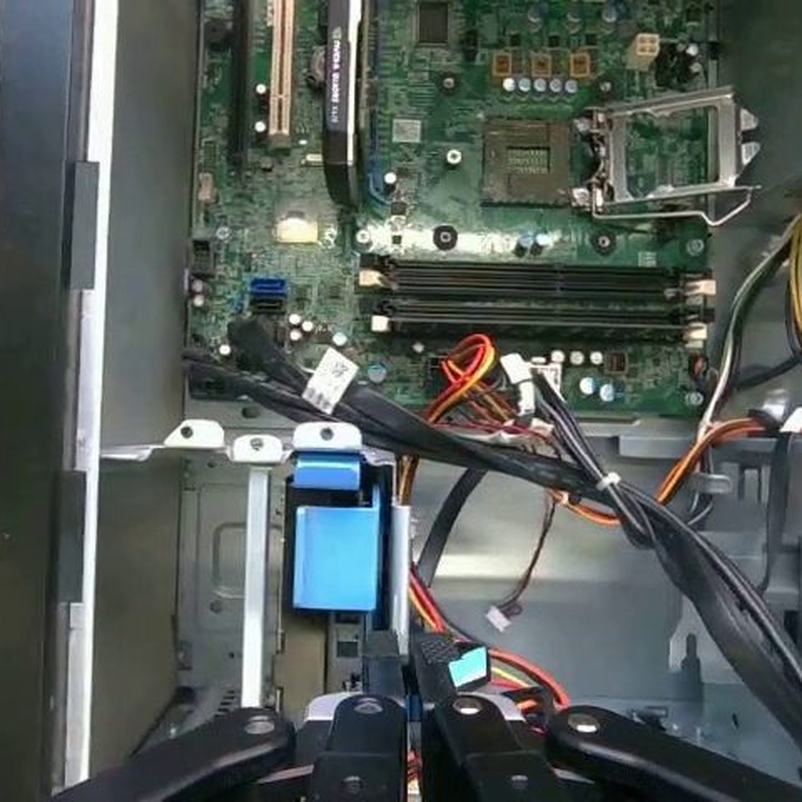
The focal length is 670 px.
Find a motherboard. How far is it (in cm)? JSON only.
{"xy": [502, 167], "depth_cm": 31.4}
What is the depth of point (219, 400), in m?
0.32
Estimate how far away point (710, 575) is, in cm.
21.9
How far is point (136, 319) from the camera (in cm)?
24.0
